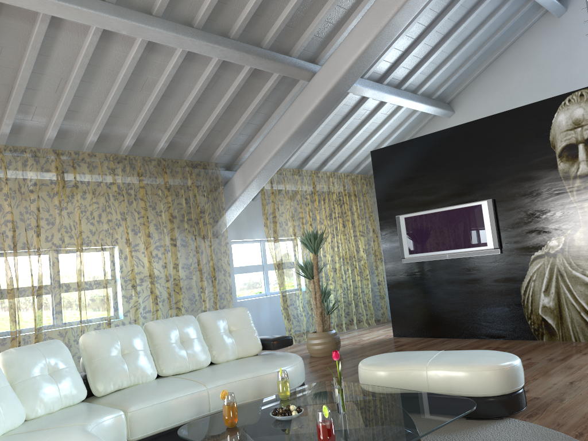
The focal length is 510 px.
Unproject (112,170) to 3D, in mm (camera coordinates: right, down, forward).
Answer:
(-5543, -1537, 15581)

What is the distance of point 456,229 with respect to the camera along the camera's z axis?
20.5 feet

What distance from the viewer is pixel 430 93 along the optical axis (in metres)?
7.78

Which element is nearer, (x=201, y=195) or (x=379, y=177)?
(x=379, y=177)

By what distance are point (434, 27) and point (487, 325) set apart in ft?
12.1

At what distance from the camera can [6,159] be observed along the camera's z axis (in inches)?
391

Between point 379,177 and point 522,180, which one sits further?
point 379,177

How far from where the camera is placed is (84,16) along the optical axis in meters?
4.01

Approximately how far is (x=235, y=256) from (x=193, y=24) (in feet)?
13.1

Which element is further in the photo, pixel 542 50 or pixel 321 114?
pixel 542 50

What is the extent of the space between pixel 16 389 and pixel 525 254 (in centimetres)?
506

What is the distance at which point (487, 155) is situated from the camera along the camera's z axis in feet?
19.7

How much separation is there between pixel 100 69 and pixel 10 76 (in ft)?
2.50

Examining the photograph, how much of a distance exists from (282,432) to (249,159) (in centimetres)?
458

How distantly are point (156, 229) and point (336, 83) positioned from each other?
689 cm

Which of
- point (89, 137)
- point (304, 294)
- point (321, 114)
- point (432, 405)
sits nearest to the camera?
point (432, 405)

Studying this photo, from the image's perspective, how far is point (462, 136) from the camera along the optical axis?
6.22 meters

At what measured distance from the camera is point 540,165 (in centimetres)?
557

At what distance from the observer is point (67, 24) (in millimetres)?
4300

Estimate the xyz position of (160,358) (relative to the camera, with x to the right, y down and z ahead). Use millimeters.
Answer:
(-967, 996, 3687)

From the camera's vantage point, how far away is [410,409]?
2.59 m

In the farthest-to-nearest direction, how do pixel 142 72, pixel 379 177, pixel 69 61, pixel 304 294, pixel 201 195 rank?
pixel 304 294, pixel 201 195, pixel 379 177, pixel 142 72, pixel 69 61

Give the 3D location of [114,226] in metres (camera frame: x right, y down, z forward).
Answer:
(-3.58, 0.12, 10.15)
